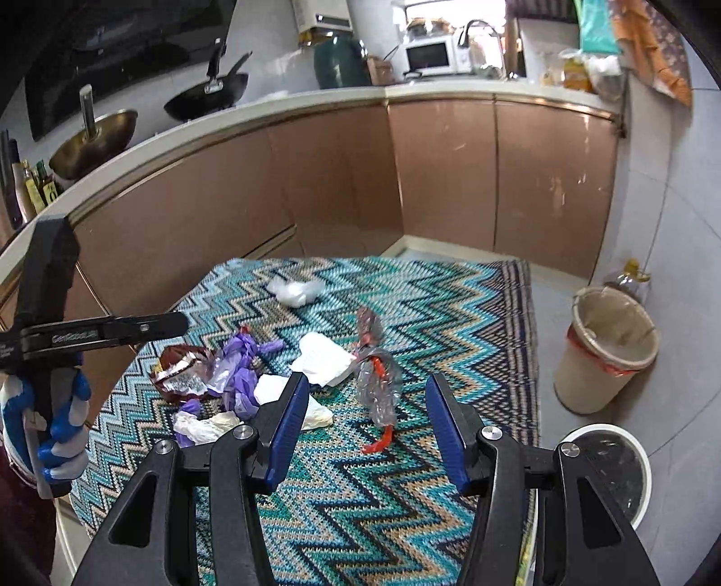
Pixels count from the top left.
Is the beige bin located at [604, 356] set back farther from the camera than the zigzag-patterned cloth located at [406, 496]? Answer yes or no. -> Yes
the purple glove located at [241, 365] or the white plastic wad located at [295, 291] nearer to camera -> The purple glove
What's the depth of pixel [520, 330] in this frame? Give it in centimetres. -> 28 centimetres
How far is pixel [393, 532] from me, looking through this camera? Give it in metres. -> 0.16 metres
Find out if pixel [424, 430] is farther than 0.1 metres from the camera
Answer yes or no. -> Yes
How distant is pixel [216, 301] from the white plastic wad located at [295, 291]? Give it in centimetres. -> 18 centimetres
